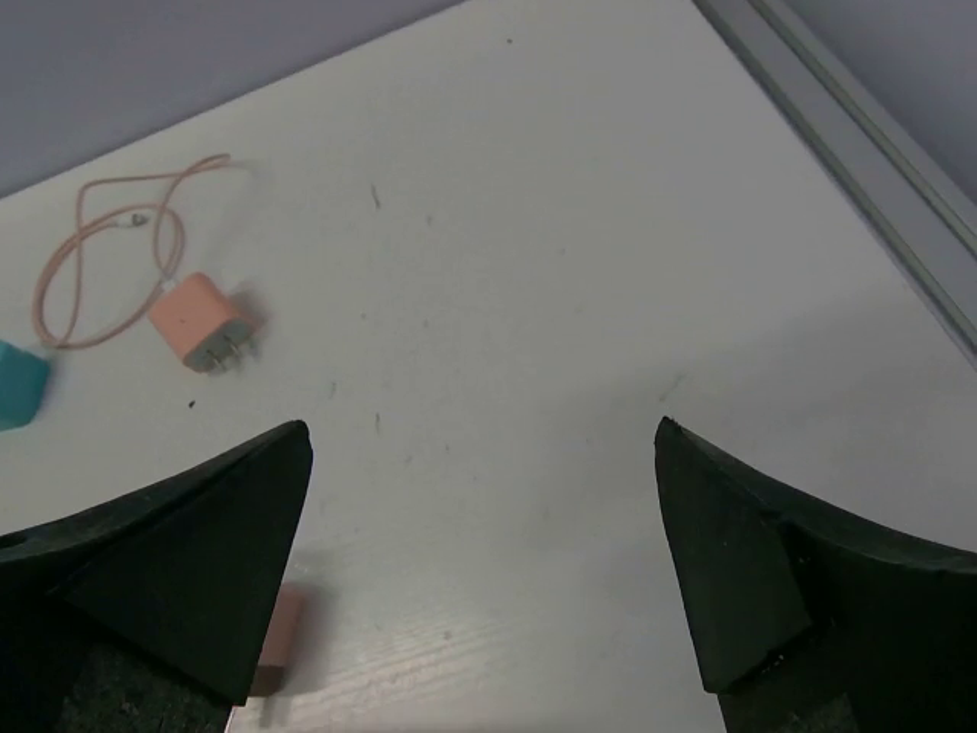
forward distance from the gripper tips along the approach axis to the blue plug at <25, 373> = 155 mm
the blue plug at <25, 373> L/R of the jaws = Left
